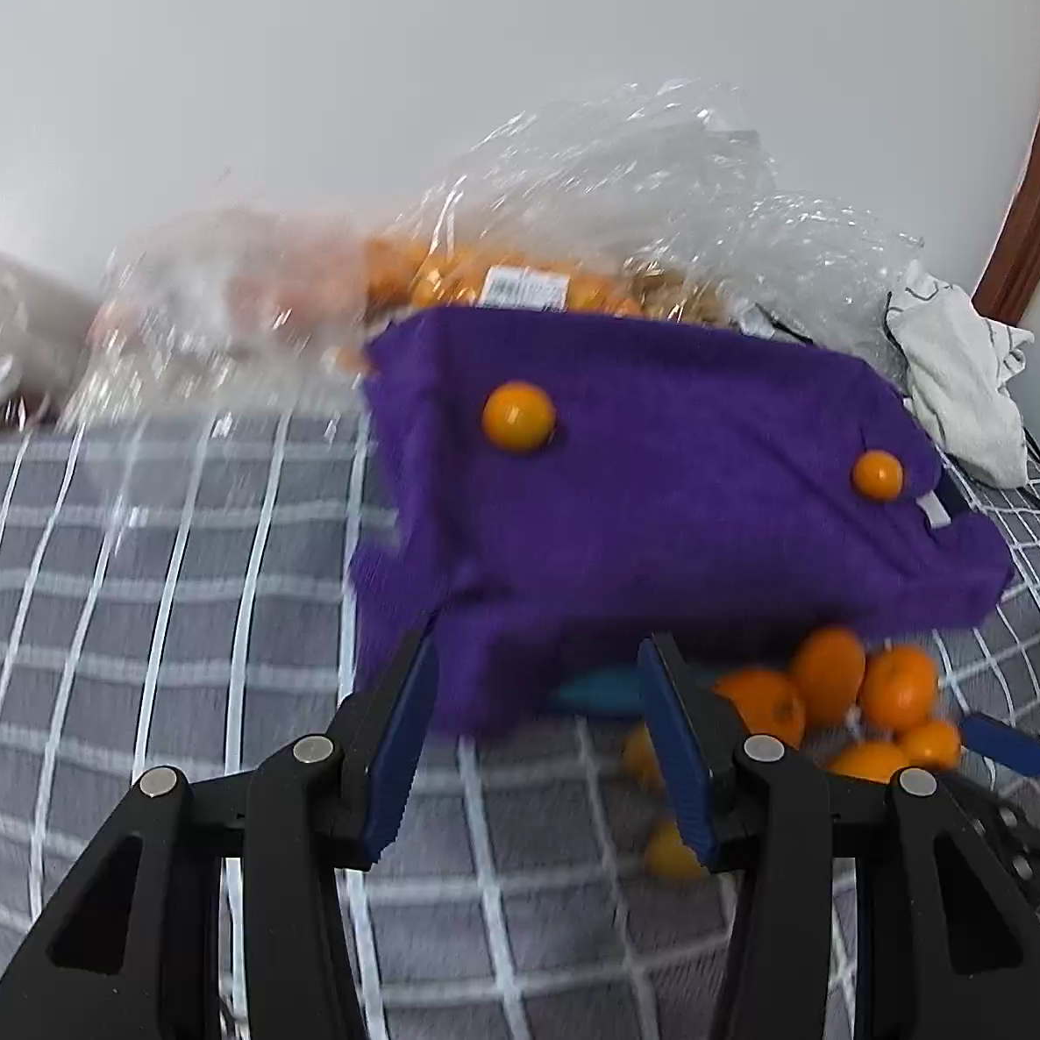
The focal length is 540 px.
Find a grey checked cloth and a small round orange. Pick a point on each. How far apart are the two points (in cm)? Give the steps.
Grey checked cloth: at (149, 598), depth ≈ 18.6 cm
Small round orange: at (519, 412), depth ≈ 25.4 cm
Offset across the image ≈ 18.0 cm
Depth offset = 25.4 - 18.6 = 6.8 cm
Total distance = sqrt(offset across the image^2 + depth offset^2) = sqrt(18.0^2 + 6.8^2) = 19.2 cm
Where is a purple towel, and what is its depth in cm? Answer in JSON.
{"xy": [689, 499], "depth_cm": 27.0}
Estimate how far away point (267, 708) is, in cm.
16.7
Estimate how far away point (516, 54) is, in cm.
29.9
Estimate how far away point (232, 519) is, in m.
0.22
